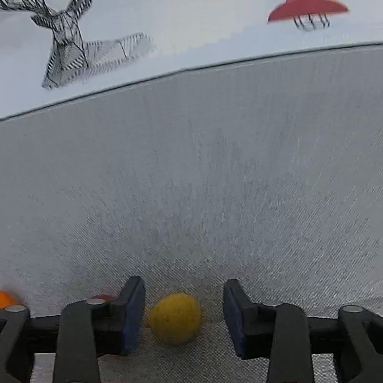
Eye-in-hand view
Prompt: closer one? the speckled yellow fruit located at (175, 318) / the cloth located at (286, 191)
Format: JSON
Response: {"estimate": "speckled yellow fruit"}

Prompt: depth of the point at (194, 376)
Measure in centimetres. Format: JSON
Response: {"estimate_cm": 16.5}

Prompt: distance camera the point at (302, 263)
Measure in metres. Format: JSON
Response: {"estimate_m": 0.184}

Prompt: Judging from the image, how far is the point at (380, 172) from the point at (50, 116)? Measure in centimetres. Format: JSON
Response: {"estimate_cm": 27.7}

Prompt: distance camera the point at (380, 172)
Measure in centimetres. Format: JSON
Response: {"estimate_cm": 20.1}

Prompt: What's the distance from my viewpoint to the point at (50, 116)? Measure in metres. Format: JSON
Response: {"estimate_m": 0.315}

